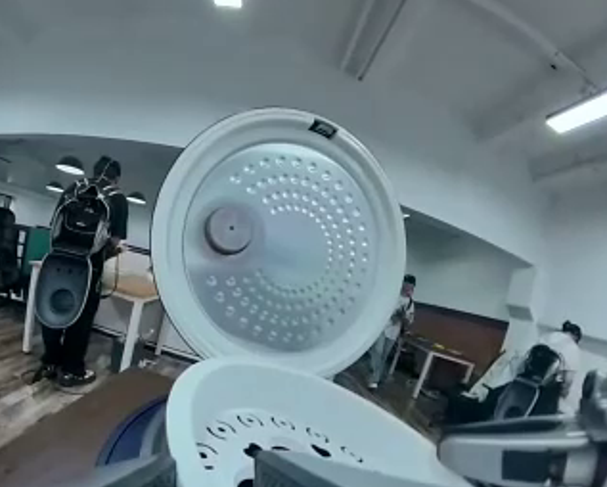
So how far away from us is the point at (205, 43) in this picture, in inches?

112.1

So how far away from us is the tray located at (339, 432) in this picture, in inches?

8.3

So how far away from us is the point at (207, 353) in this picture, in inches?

8.9

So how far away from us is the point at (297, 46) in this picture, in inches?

117.9

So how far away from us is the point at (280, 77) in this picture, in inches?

117.1

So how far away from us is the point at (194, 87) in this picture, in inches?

111.7

